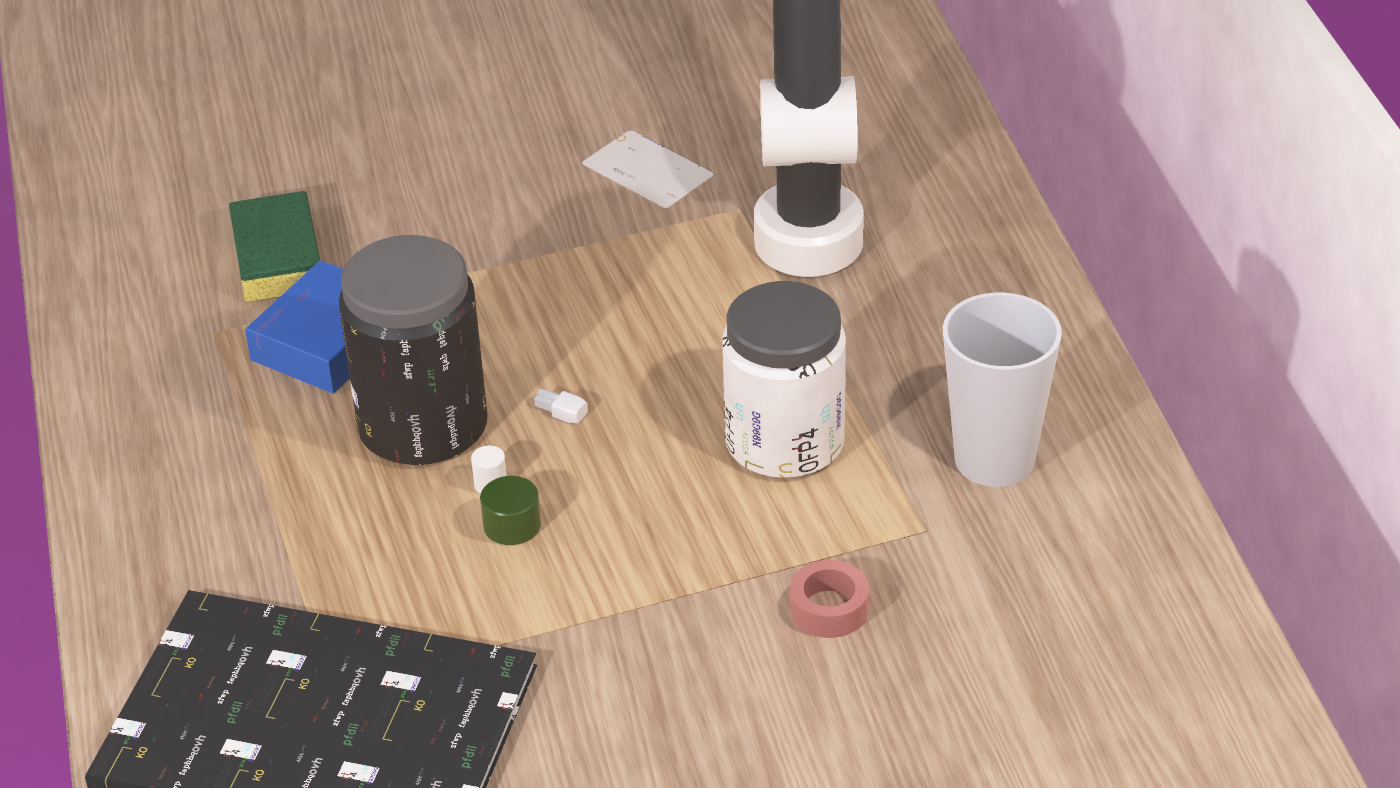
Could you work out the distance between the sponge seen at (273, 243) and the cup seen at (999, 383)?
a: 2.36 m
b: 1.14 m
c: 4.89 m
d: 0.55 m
d
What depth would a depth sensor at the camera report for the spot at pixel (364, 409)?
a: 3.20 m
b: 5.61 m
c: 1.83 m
c
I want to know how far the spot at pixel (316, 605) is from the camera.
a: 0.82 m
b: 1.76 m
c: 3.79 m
b
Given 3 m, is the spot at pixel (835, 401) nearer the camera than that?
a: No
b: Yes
b
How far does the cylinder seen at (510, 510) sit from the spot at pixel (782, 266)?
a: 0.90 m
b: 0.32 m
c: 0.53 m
b
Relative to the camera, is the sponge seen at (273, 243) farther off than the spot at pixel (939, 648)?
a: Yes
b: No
a
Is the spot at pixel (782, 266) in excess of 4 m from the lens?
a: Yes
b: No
b
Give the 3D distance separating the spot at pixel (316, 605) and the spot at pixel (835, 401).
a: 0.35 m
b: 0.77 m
a
